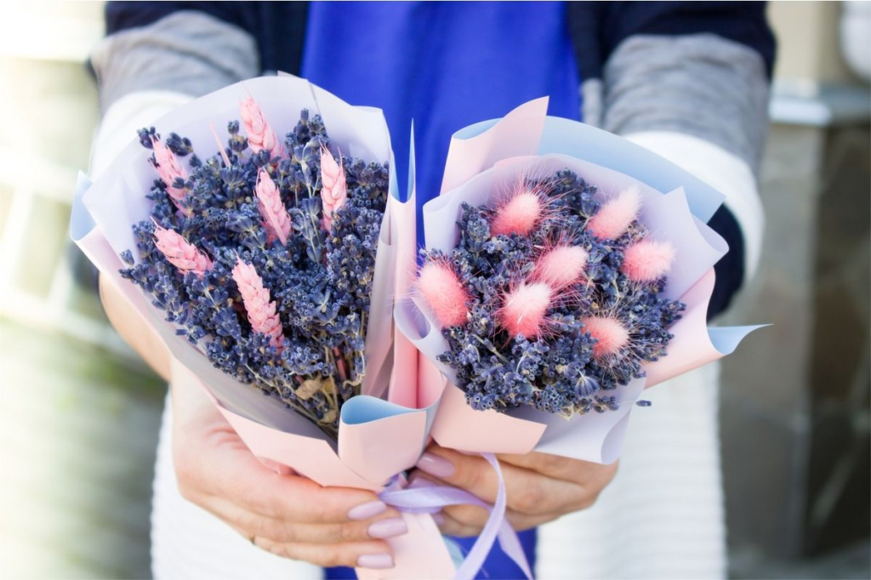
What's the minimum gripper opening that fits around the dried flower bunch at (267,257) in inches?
4.0
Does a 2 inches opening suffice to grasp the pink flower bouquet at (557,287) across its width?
No.
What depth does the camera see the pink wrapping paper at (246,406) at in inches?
18.3
